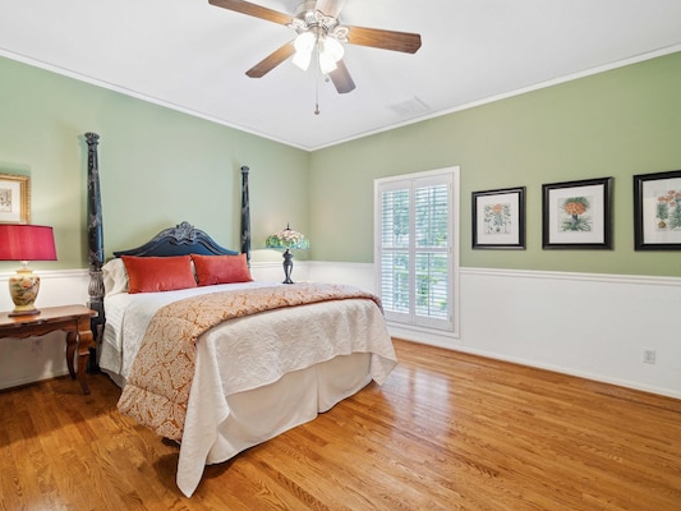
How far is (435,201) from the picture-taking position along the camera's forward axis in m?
3.99

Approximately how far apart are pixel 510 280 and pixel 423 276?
0.96 metres

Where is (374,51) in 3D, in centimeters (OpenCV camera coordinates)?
(28, -163, 275)

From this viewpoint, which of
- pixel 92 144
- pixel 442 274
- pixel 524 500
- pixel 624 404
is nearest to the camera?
pixel 524 500

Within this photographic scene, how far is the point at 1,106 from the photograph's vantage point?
2.77 meters

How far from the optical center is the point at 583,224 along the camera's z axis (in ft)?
10.1

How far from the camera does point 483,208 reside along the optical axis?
365 centimetres

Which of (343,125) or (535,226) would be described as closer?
(535,226)

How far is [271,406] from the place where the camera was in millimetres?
2105

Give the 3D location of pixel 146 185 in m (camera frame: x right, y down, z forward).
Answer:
(-2.02, -0.72, 3.56)

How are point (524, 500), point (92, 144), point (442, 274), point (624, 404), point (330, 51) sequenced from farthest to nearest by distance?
point (442, 274)
point (92, 144)
point (624, 404)
point (330, 51)
point (524, 500)

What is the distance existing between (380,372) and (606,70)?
128 inches

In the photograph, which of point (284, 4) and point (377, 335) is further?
point (377, 335)

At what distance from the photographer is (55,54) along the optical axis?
2.83 m

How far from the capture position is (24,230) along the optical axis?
2456 mm

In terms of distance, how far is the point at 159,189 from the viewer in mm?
3661

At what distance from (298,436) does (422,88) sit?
325cm

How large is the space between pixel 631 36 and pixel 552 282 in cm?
202

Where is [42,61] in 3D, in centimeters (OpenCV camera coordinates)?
(-254, -165, 294)

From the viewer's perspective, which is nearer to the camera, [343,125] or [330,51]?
[330,51]

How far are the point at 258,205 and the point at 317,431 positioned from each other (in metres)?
3.24

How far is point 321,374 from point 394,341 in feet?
6.41

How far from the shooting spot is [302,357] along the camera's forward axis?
221cm
